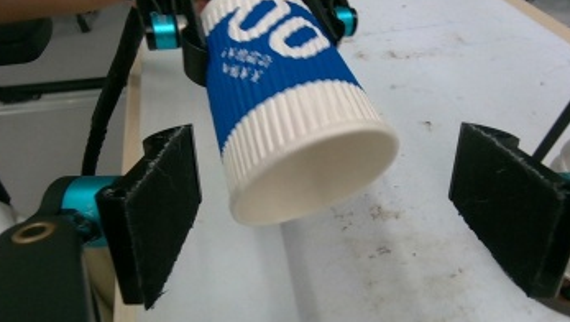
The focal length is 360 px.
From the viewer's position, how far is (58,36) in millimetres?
1778

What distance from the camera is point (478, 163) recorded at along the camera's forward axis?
3.68 inches

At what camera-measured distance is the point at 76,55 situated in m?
1.66

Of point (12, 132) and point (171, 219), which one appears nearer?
point (171, 219)

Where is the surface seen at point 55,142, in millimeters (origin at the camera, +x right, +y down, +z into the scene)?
(-830, -68, 1311)

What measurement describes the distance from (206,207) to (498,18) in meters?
0.46

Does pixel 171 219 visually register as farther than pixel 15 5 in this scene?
No

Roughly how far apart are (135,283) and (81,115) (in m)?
1.55

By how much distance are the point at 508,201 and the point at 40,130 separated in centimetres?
159.9

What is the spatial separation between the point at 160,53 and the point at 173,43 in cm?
28.1

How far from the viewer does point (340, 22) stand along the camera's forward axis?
0.18 metres

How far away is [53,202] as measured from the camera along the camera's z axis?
8.0cm

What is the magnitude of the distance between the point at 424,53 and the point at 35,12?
402 millimetres

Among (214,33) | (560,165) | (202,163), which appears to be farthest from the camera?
(202,163)

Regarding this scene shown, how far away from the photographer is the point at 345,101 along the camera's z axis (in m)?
0.12

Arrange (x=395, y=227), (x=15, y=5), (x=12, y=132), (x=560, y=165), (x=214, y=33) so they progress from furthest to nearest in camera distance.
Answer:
1. (x=12, y=132)
2. (x=15, y=5)
3. (x=395, y=227)
4. (x=560, y=165)
5. (x=214, y=33)

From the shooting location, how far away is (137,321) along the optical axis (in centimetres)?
21.3

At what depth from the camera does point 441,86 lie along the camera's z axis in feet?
1.21

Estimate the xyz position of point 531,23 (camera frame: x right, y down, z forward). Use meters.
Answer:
(0.326, -0.181, 0.459)

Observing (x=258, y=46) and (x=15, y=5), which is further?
(x=15, y=5)

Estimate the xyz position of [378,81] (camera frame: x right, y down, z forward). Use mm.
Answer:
(99, -84, 373)

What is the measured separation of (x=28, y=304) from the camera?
0.166 feet

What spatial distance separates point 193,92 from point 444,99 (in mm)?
253
